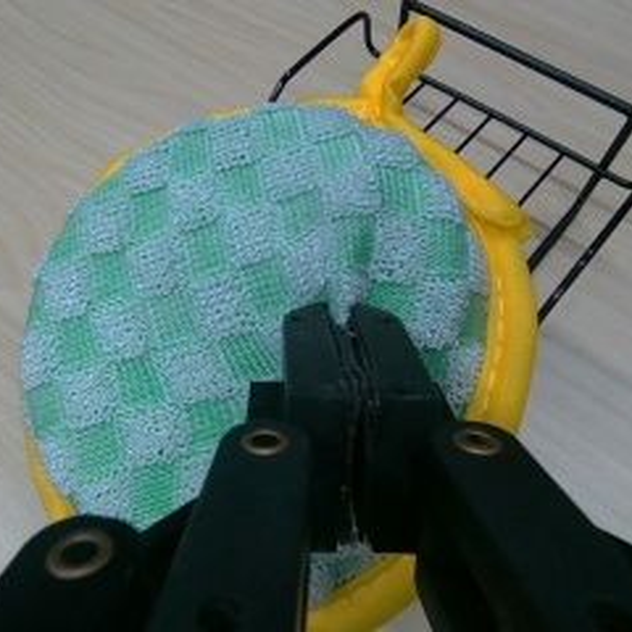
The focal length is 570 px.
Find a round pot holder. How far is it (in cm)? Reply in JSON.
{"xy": [293, 204], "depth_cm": 12.6}
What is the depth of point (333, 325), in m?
0.109
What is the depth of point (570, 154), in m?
0.238
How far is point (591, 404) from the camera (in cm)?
22.6
